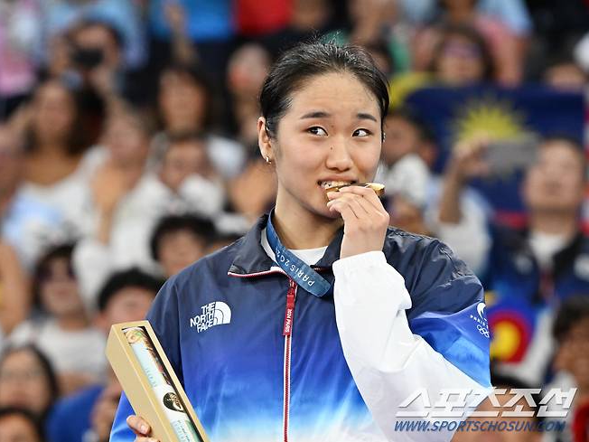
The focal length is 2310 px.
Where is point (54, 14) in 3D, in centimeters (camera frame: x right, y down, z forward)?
(-173, -148, 1664)

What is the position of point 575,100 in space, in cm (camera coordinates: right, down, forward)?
(160, -68, 1313)

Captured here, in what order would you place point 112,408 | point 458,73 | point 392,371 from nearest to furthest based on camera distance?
point 392,371 < point 112,408 < point 458,73

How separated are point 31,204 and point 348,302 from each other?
382 inches

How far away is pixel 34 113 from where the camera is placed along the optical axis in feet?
50.0

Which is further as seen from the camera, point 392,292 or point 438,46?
point 438,46

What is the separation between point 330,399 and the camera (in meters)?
5.36

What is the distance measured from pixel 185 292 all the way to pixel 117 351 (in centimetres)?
60

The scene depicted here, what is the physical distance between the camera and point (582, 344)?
1084 centimetres

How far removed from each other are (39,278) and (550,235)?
3.17 m

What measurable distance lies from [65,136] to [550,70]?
3246mm

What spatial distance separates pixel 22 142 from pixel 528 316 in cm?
473

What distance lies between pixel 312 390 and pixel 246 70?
989 centimetres

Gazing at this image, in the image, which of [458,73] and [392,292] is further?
[458,73]

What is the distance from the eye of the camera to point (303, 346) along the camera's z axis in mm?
5438

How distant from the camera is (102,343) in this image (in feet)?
43.0

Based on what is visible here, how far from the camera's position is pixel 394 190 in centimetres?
1195

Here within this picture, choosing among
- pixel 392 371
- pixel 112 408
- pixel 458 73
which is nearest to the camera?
pixel 392 371

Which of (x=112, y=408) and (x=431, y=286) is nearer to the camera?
(x=431, y=286)

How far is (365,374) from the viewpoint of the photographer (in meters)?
5.03

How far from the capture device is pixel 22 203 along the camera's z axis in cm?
1466

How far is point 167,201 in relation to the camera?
14.0 meters

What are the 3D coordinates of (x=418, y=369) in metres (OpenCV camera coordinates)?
(0.27, 0.32, 5.00)
